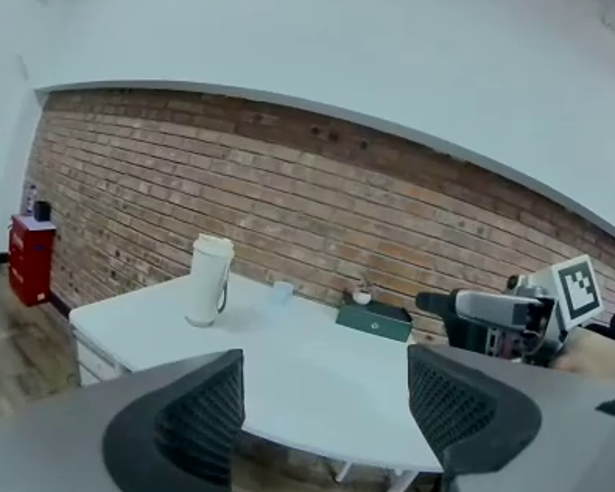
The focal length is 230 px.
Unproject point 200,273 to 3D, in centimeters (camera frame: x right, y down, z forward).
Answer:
(-22.6, 5.8, 47.6)

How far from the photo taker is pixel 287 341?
55.7 centimetres

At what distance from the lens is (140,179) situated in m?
0.975

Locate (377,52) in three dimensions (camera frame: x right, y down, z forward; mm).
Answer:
(232, -673, 646)

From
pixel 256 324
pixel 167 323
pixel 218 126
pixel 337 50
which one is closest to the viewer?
pixel 167 323

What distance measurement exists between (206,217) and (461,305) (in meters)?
0.944

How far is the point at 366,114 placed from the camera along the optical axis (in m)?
0.674

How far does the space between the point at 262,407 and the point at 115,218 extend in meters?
1.180

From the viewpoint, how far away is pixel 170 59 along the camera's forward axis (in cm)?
76.5

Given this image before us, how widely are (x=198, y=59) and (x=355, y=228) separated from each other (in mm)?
918

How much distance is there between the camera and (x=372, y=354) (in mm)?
591

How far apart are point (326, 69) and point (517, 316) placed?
2.803ft

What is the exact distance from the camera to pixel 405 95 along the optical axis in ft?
2.120

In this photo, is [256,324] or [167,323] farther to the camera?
[256,324]

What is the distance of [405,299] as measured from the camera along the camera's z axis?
2.709ft

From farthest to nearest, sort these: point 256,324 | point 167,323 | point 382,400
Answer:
point 256,324 → point 167,323 → point 382,400

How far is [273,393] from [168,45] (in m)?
1.318

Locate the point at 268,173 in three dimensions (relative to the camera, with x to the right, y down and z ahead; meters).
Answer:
(-0.152, -0.278, 0.877)

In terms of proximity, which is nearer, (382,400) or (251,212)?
(382,400)

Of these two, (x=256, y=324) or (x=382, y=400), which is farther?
(x=256, y=324)

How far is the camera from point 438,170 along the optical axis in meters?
0.774

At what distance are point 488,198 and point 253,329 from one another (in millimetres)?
933

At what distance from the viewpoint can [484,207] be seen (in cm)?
75.2
